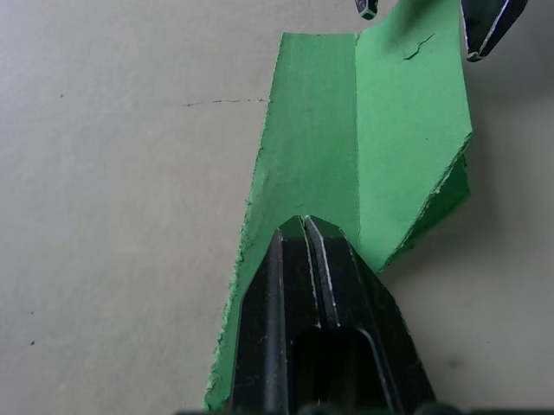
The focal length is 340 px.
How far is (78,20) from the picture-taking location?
0.15 meters

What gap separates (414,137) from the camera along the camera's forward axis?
3.87 inches

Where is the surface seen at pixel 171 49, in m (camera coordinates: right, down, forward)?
(-0.045, -0.067, 0.144)

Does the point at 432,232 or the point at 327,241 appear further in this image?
the point at 432,232

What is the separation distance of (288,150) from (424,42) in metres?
0.06

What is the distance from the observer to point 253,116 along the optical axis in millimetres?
128

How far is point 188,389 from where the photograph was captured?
83 millimetres

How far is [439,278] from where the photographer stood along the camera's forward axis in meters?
0.10

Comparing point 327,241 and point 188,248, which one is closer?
point 327,241

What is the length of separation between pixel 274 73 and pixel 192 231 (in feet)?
0.25

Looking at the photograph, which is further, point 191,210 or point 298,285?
point 191,210

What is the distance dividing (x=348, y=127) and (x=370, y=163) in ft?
0.06

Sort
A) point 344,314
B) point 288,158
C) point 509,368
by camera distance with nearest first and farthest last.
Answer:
point 344,314, point 509,368, point 288,158

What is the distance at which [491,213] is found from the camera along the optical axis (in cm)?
11.0

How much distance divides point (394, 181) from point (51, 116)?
123mm

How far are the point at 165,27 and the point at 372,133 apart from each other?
10.5cm

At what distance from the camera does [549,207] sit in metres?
0.11

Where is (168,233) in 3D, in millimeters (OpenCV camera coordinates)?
(-33, 8, 103)

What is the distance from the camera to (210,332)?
89mm

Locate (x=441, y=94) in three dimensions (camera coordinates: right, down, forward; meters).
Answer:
(0.046, -0.031, 0.095)

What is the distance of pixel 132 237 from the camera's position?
0.10 metres

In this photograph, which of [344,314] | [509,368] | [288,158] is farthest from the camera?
[288,158]

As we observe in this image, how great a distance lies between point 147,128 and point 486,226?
4.71 inches
